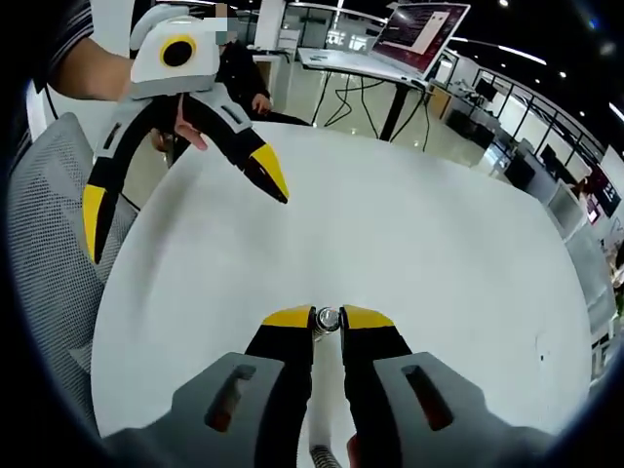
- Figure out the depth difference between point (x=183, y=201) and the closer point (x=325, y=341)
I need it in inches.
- 2.5 inches.
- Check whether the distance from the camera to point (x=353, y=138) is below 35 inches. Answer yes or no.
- Yes.
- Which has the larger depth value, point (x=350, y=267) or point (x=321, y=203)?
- Point (x=321, y=203).
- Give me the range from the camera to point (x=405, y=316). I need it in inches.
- 6.5 inches.
